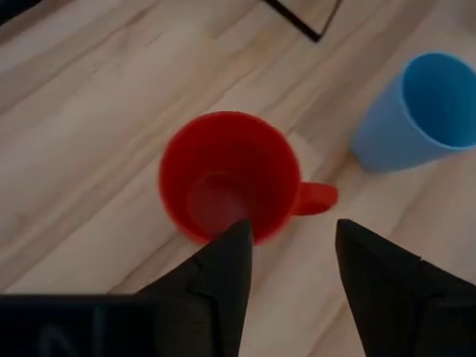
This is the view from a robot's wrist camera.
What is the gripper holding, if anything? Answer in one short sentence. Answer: The gripper is open and doesn't seem to be holding anything.
Right or left: which way to slide the gripper toward the red mug at pixel (228, 178)? Answer: left
Align with the light-blue cup at pixel (426, 109): left or right? Answer: right
Estimate the distance from the camera to the red mug at pixel (228, 178). Measure in centimetres. Just the number. Answer: 27.7
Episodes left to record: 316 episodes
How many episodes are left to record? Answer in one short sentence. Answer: There are 316 episodes left to record.
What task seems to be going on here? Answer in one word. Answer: Grasping
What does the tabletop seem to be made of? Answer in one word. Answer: Wood
